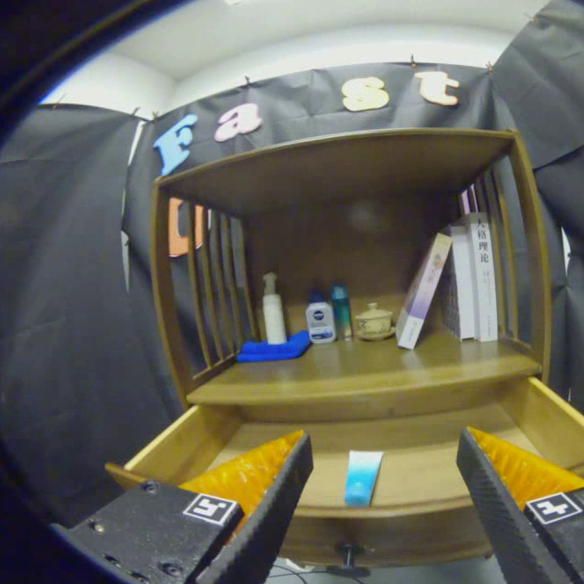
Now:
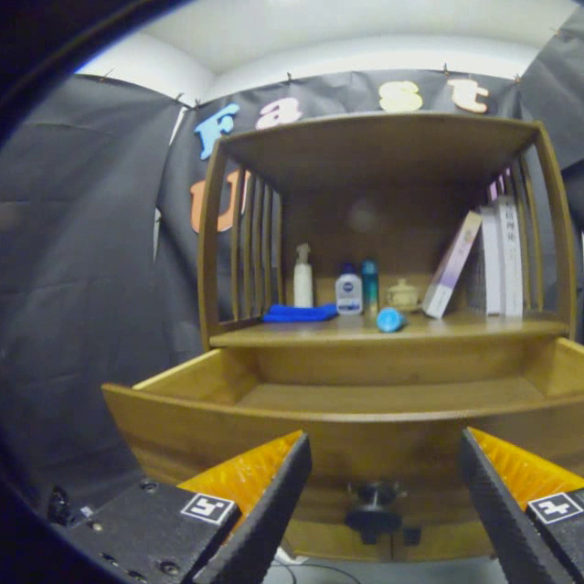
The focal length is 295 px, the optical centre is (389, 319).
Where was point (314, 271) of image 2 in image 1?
[284, 300]
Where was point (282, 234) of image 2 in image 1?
[248, 260]
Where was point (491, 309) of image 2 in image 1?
[465, 334]
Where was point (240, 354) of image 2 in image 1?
[219, 406]
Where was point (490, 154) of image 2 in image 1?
[460, 164]
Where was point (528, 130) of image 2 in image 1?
[501, 140]
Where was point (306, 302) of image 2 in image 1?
[278, 335]
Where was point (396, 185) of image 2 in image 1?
[360, 199]
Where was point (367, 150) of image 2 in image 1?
[324, 172]
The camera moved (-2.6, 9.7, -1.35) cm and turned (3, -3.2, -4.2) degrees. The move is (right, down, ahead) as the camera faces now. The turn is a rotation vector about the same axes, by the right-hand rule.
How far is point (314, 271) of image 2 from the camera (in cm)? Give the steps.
Same point in image 1: (284, 300)
Lens distortion: too large to triangulate
Depth ≈ 72.4 cm
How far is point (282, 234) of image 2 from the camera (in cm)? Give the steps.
Same point in image 1: (248, 260)
Lens distortion: too large to triangulate
Depth ≈ 70.3 cm
